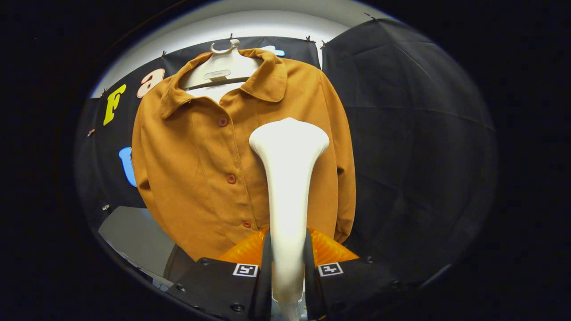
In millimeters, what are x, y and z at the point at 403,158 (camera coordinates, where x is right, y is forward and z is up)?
(459, 462, 36)

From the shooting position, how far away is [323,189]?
0.805ft

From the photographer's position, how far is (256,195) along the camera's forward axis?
8.48 inches

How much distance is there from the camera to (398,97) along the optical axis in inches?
16.54

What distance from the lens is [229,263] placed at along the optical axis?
6.6 centimetres

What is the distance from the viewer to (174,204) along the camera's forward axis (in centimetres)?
18.0

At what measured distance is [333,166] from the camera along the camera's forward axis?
0.249 metres

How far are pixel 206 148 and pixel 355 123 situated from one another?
2.370 feet

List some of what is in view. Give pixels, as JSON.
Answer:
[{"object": "grey counter", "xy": [133, 236]}, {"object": "garment steamer", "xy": [287, 178]}]

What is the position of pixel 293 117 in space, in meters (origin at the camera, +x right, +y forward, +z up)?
(0.007, 0.210, 0.085)

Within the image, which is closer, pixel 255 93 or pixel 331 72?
pixel 255 93

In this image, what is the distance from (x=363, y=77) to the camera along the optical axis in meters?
0.557

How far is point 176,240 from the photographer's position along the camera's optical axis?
17.4 centimetres

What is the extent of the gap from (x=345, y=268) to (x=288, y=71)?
0.988 feet

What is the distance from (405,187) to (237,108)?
63.9 cm

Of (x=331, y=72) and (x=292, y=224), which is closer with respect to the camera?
(x=292, y=224)

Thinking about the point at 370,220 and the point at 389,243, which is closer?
the point at 389,243

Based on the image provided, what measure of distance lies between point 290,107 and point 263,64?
0.308ft
